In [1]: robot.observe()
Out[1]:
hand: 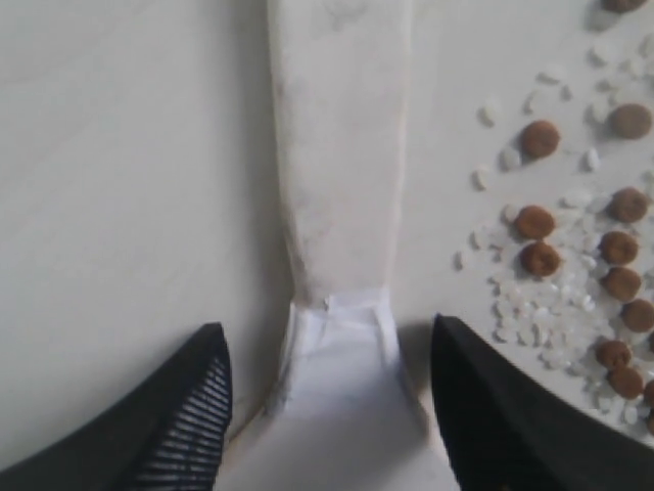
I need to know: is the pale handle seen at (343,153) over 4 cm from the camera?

yes

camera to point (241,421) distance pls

13.3 cm

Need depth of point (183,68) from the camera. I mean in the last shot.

10.2 cm

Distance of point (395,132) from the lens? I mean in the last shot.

9.7 cm

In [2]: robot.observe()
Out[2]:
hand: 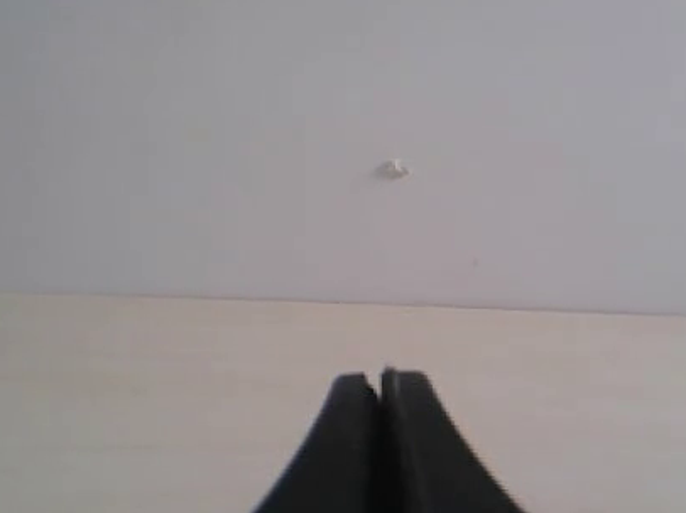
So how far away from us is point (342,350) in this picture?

64.7 cm

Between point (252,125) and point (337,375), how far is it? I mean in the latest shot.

20.1 cm

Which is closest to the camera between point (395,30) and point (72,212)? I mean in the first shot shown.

point (395,30)

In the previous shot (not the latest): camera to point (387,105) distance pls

9.5 cm

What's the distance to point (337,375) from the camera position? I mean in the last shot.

61.1 cm

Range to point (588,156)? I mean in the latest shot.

67.6 cm

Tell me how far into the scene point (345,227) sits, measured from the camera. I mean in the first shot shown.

10.2 cm

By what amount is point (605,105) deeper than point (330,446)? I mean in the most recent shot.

56.3 cm

